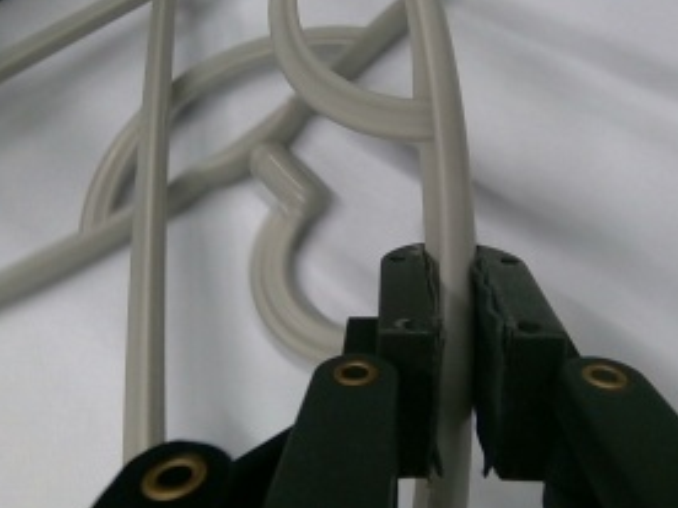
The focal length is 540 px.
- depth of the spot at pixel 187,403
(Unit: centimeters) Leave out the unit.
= 15.6
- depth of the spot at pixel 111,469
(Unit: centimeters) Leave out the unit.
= 15.3
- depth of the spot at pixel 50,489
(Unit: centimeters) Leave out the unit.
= 15.6
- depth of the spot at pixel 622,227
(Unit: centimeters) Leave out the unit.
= 14.9
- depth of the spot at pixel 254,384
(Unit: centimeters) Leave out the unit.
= 15.5
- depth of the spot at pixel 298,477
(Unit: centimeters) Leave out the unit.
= 5.2
